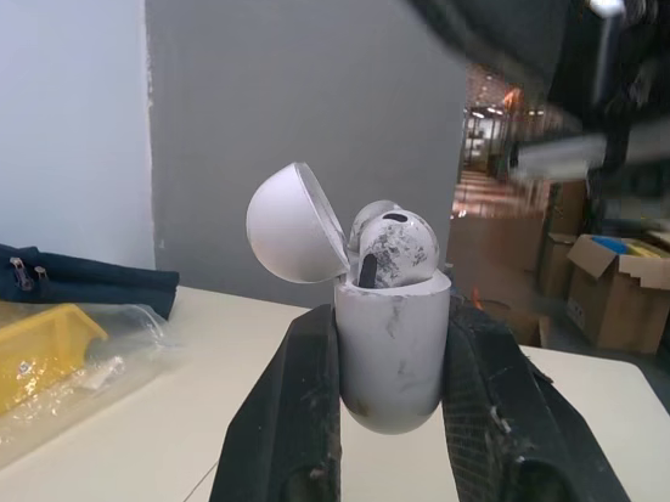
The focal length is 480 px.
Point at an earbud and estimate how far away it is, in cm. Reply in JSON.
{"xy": [399, 241], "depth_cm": 7.9}
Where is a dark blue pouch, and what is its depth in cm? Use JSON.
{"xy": [23, 276], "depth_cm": 48.3}
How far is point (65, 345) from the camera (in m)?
0.444
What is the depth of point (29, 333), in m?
0.417
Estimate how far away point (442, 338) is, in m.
0.082
